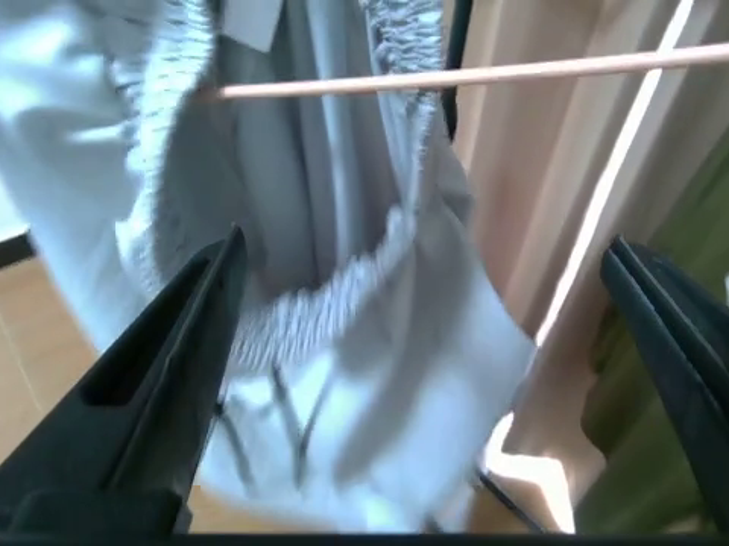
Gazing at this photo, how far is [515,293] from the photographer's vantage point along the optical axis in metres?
0.883

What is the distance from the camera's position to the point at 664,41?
0.499 m

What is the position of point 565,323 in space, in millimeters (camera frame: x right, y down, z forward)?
(281, 71, 677)

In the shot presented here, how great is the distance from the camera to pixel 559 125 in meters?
0.639

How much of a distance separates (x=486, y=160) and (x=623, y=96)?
0.807 feet

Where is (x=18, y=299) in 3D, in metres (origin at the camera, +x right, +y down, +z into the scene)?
(-1.025, 0.079, 1.521)

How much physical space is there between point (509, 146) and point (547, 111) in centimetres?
9.0

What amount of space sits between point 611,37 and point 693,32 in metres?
0.091

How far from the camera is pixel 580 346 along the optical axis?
686 millimetres

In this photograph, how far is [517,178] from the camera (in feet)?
2.446

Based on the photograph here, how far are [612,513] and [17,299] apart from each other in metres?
1.664

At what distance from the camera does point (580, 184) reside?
66.4 cm

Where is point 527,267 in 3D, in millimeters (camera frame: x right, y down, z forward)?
(278, -9, 829)

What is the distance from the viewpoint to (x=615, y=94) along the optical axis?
1.885 ft

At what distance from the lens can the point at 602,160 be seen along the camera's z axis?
61.7 cm

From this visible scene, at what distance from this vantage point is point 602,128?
61.0cm

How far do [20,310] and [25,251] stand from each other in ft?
0.893
